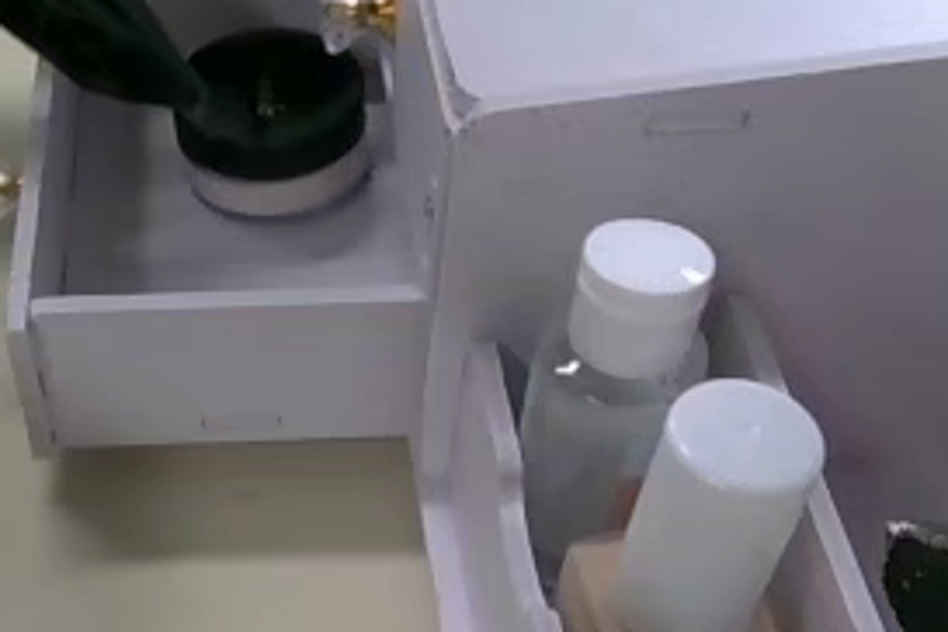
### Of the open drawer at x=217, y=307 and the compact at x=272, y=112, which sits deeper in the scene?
The compact.

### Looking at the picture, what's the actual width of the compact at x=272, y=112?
5.2 cm.

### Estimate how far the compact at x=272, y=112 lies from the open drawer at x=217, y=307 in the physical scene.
8.9 cm.

